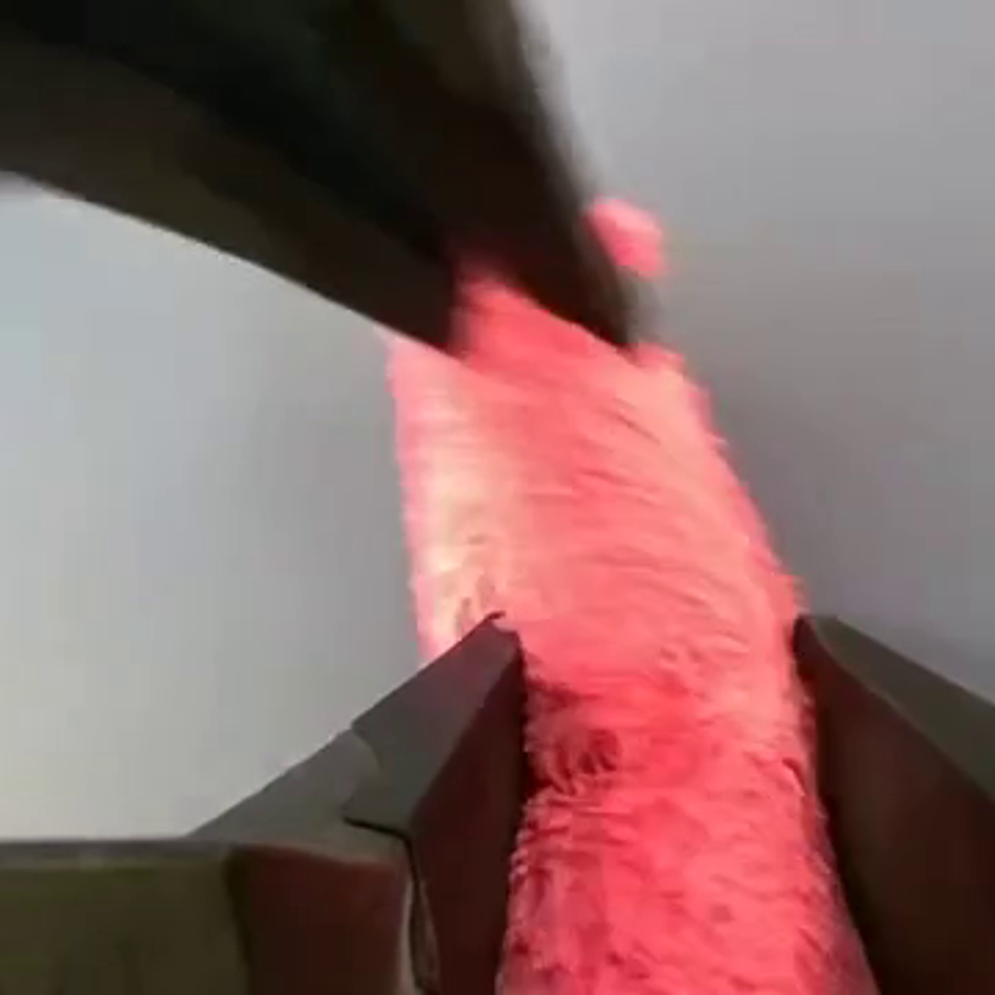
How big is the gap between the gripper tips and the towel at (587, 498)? The distance separating the towel at (587, 498) from the fingertips is 2.4 cm.
